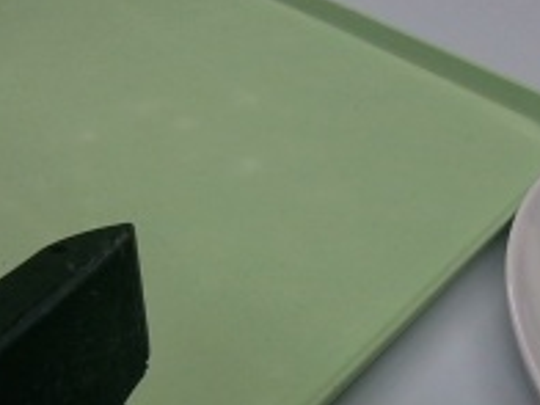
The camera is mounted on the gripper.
Input: Report the depth value at the point at (163, 89). (Unit: millimetres) Digits only.
Output: 312
Input: Need depth of the tray located at (141, 155) from the camera. (Unit: millimetres) Digits only.
Output: 276
Input: Report the depth value at the point at (309, 28). (Unit: millimetres) Digits only.
Output: 345
Input: How far into the scene is the point at (61, 161), counting from the camera? (Unit: millimetres) Digits only.
Output: 278
Input: Let me check the distance from the tray located at (141, 155) to the point at (163, 89). (Unit: millimetres) Digits only.
Output: 51
Input: which is deeper the point at (97, 117) or the point at (254, 329)
Output: point at (97, 117)
